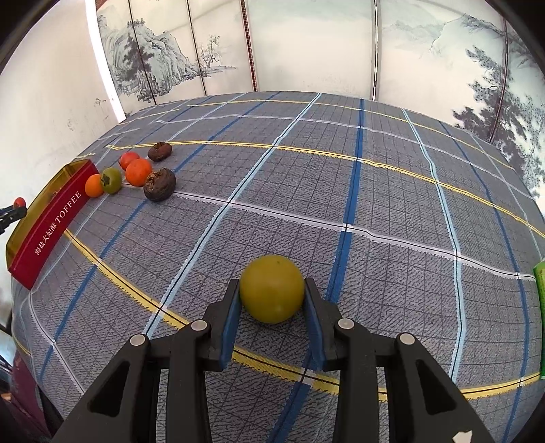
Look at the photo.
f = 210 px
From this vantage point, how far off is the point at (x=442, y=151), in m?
~0.235 m.
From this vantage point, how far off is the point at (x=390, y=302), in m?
~0.114 m.
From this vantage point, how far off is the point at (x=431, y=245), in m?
~0.135 m.
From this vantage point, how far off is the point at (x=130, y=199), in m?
~0.217 m.
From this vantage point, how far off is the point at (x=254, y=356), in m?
~0.105 m.
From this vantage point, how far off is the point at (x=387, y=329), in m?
~0.104 m.
